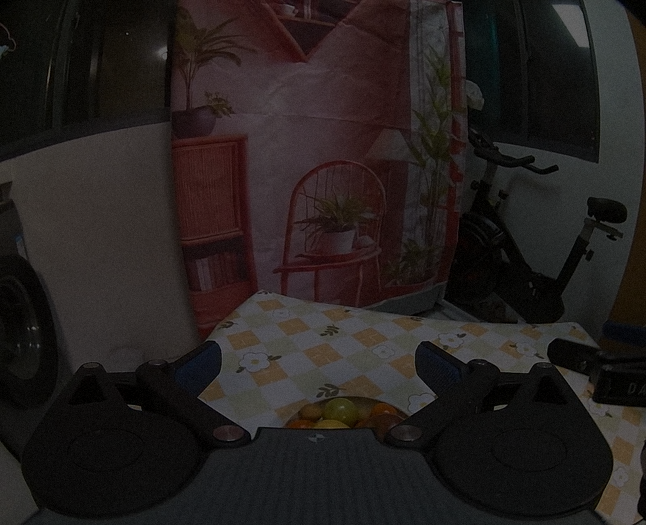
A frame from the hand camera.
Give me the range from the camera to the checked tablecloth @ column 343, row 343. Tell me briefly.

Close to 576 mm.

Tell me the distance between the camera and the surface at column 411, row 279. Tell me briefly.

1359 mm, roughly.

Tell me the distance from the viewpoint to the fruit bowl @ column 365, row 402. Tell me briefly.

Roughly 403 mm.

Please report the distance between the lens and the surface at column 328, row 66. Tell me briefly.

811 mm, roughly.

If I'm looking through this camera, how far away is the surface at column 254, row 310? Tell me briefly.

Around 687 mm.

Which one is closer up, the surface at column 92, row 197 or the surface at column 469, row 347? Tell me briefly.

The surface at column 469, row 347, it seems.

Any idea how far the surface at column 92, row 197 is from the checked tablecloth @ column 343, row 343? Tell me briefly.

About 993 mm, straight-line.

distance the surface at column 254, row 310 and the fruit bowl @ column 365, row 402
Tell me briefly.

About 369 mm, straight-line.

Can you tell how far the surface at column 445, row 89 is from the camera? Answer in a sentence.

Its depth is about 1071 mm.

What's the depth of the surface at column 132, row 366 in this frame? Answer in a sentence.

It's roughly 1059 mm from the lens.

